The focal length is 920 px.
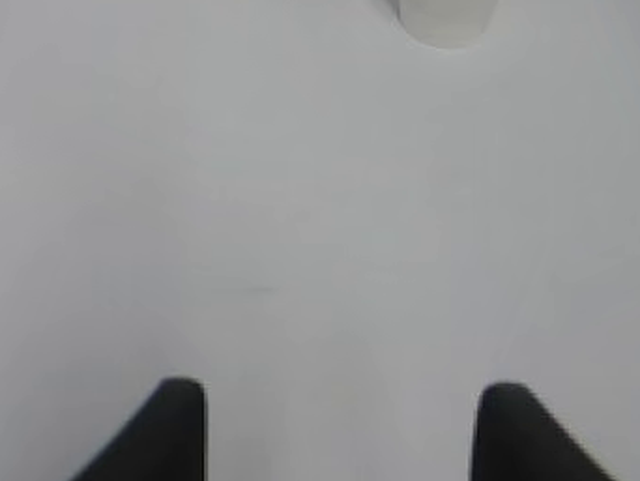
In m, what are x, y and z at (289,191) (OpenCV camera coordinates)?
(-0.015, -0.023, 0.438)

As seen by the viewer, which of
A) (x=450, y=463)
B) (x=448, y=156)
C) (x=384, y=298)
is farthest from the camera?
(x=448, y=156)

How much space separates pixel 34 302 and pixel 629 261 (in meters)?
0.263

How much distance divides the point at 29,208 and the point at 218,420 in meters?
0.141

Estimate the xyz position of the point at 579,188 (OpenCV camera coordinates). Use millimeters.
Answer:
(125, -25, 442)

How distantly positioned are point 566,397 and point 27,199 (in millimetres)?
256

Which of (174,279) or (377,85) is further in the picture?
(377,85)

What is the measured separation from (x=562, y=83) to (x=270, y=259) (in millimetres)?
190

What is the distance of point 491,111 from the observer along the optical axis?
1.547 ft

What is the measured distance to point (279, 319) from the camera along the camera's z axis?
15.60 inches

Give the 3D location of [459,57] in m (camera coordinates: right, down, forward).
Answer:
(0.076, -0.100, 0.496)

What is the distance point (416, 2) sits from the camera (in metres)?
0.477

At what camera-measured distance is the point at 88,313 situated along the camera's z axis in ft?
1.301

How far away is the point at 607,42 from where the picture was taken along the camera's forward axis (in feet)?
1.657

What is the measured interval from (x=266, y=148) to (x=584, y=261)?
0.527 feet

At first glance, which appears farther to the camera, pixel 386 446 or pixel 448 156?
pixel 448 156

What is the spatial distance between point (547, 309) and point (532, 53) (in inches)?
6.54

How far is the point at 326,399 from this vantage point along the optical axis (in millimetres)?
374

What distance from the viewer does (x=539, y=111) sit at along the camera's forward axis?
1.548ft

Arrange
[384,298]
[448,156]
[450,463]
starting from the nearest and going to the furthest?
1. [450,463]
2. [384,298]
3. [448,156]

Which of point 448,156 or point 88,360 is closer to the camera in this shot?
point 88,360

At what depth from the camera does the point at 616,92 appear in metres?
0.481

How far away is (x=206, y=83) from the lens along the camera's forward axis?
1.578 ft
